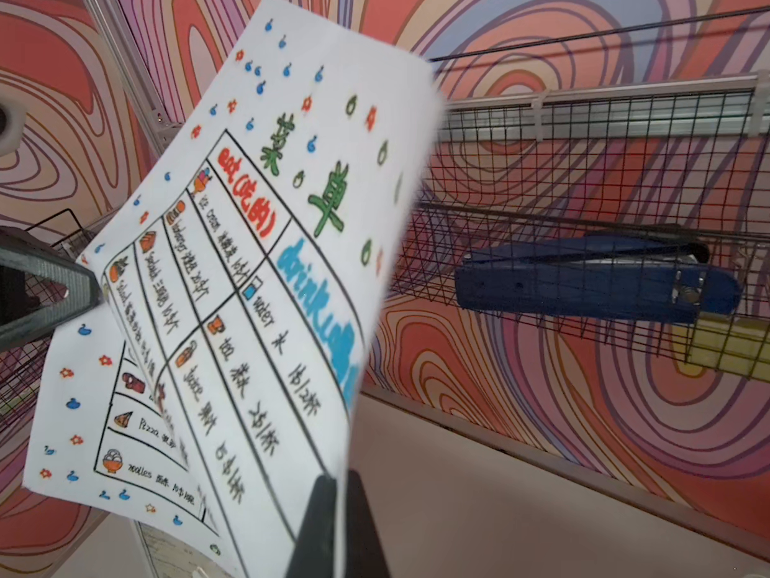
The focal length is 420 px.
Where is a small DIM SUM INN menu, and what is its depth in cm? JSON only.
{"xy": [199, 388], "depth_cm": 15.3}
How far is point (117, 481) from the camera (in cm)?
23.8
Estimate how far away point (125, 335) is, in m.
0.201
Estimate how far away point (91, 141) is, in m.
0.671
